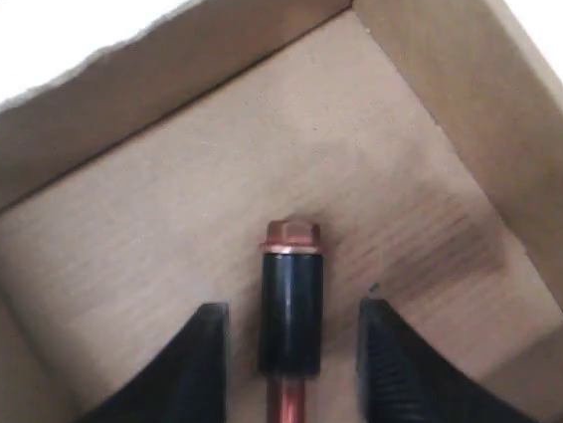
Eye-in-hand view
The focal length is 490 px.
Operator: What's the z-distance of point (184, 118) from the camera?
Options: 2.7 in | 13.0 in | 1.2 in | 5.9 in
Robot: 5.9 in
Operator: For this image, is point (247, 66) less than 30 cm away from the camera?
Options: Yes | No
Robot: Yes
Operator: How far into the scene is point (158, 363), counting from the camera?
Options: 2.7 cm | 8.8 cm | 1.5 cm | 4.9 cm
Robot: 8.8 cm
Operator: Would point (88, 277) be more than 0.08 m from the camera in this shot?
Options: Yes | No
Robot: Yes
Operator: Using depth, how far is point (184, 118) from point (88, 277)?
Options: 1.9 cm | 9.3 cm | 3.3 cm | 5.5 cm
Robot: 5.5 cm
